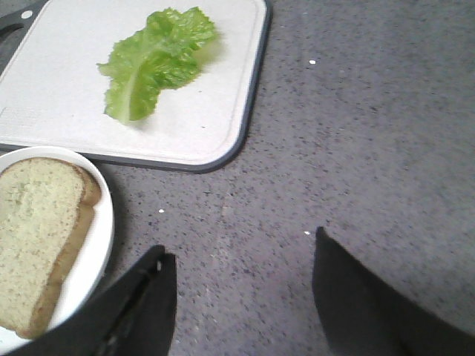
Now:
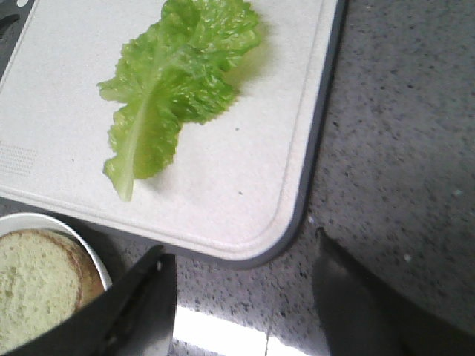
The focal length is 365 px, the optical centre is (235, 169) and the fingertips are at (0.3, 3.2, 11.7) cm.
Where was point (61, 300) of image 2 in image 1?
[67, 197]
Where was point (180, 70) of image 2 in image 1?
[162, 51]
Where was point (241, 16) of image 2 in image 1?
[203, 24]
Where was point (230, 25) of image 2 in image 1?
[195, 29]
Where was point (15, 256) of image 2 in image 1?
[25, 176]
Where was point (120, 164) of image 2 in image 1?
[118, 105]
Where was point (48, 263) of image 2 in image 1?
[55, 177]
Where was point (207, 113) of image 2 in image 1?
[179, 82]
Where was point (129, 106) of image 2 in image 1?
[121, 77]
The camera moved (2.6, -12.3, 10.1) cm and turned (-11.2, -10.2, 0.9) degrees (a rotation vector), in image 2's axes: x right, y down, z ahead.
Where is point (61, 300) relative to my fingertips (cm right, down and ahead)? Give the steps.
In image 1: (67, 197)
Lens distortion: small
Corrected for the turn = (67, 197) rotated by (11.2, 10.2, -0.9) degrees = (140, 128)
Parallax in y = 128 - 300 = -172 px
Pixels from centre = 128 - 169 = -41 px
Depth = (focal length × move down - pixels from centre × move ahead) / parallax = (365 × (-12.3) - (-41) × 10.1) / (-172) = (-4489.5 - (-414.1)) / (-172) = -4075.4 / (-172) = 23.7 cm
Right of the camera = (x - centre x) × depth / focal length = (61 - 235) × 23.7 / 365 = -11.3 cm
Down from the camera = (y - centre y) × depth / focal length = (300 - 169) × 23.7 / 365 = 8.5 cm
From the fingertips = (right, down, depth) - fingertips = (-11.3, 8.5, 23.7) - (0.3, 3.2, 11.7) = (-11.6, 5.3, 12.0) cm
Is that point where the fingertips would close? no
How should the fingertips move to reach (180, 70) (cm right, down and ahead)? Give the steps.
In image 1: (162, 51)
Lens distortion: small
Corrected for the turn = (162, 51) rotated by (11.2, 10.2, -0.9) degrees = (222, -30)
Parallax in y = -30 - 70 = -100 px
Pixels from centre = -30 - 169 = -199 px
Depth = (focal length × move down - pixels from centre × move ahead) / parallax = (365 × (-12.3) - (-199) × 10.1) / (-100) = (-4489.5 - (-2009.9)) / (-100) = -2479.6 / (-100) = 24.8 cm
Right of the camera = (x - centre x) × depth / focal length = (180 - 235) × 24.8 / 365 = -3.7 cm
Down from the camera = (y - centre y) × depth / focal length = (70 - 169) × 24.8 / 365 = -6.7 cm
From the fingertips = (right, down, depth) - fingertips = (-3.7, -6.7, 24.8) - (0.3, 3.2, 11.7) = (-4.0, -9.9, 13.1) cm
Is that point where the fingertips would close? no
